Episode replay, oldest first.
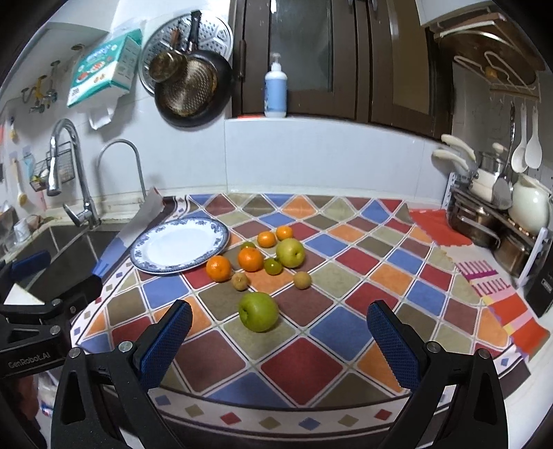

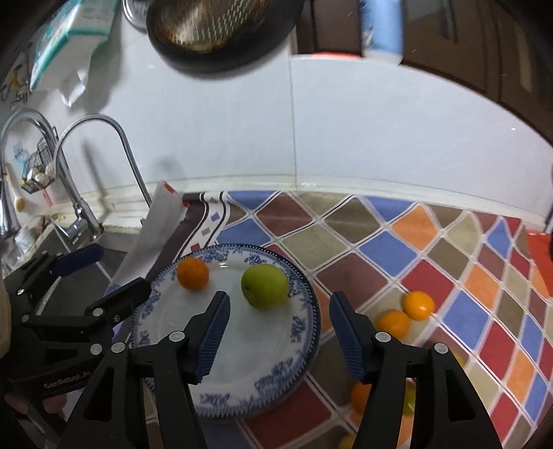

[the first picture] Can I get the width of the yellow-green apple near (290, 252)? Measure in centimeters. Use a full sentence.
The width of the yellow-green apple near (290, 252) is 5.2 centimetres.
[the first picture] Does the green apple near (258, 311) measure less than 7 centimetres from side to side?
yes
